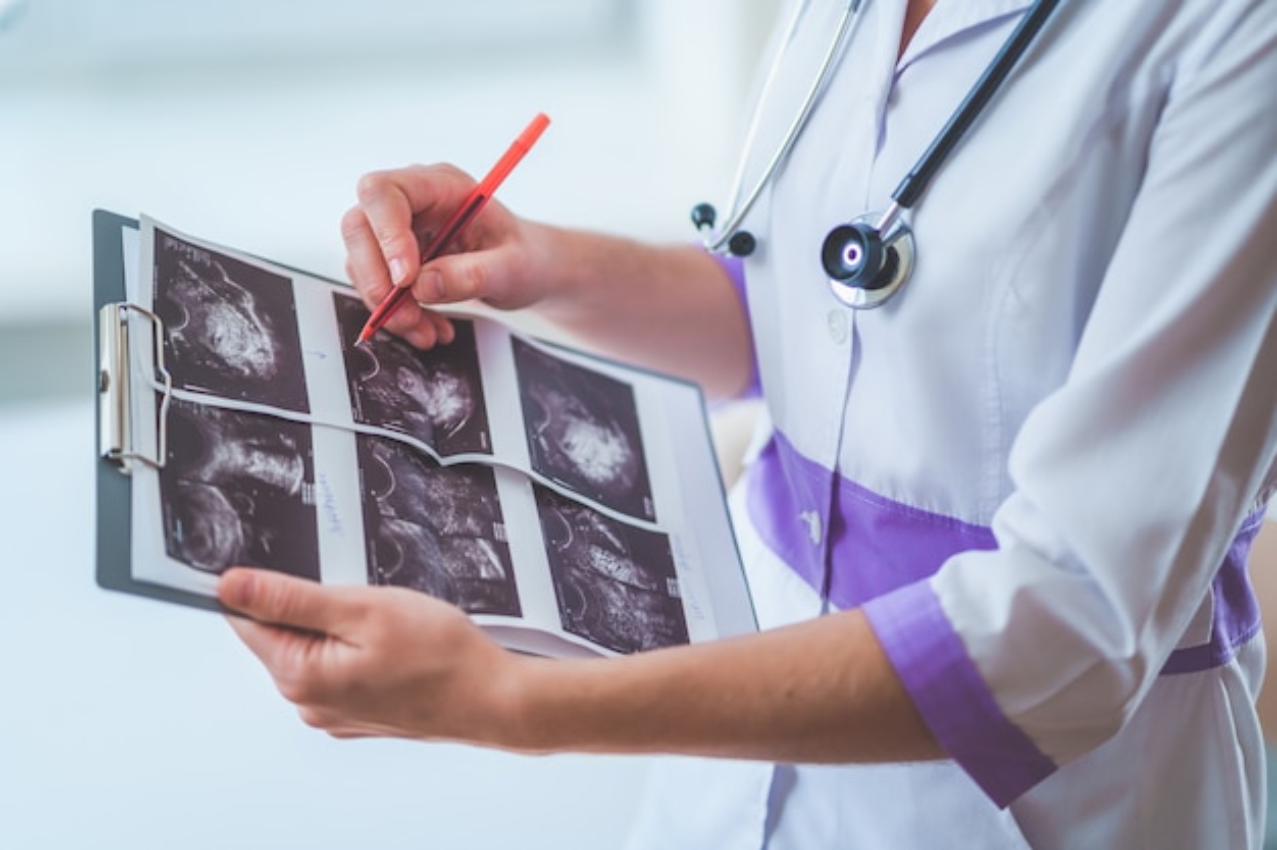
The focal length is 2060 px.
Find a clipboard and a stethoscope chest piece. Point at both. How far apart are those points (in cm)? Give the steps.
Clipboard: pixel (398, 461), depth ≈ 96.9 cm
Stethoscope chest piece: pixel (867, 261), depth ≈ 92.7 cm
Gap across the image ≈ 23.4 cm
Depth gap = 96.9 - 92.7 = 4.2 cm
Straight-line distance = sqrt(gap across the image^2 + depth gap^2) = sqrt(23.4^2 + 4.2^2) = 23.8 cm
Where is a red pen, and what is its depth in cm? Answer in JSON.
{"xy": [460, 219], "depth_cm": 105.8}
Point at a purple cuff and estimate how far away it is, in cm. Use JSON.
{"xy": [955, 694], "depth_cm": 86.2}
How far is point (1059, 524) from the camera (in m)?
0.84
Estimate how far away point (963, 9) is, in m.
0.94
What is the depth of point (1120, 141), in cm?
86.9
